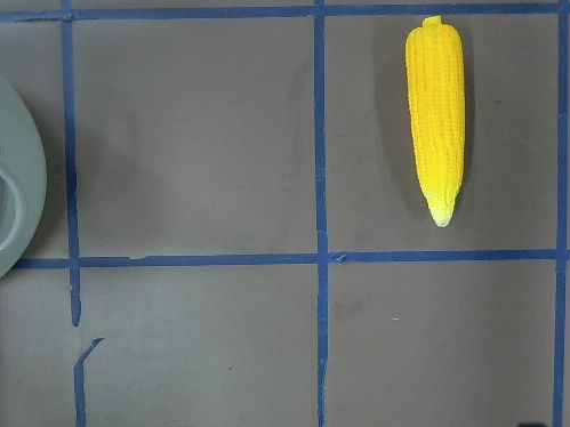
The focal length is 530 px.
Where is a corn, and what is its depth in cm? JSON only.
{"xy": [435, 69], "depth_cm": 47.3}
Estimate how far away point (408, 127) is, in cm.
51.8
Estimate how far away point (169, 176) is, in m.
0.52
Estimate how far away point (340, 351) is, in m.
0.53
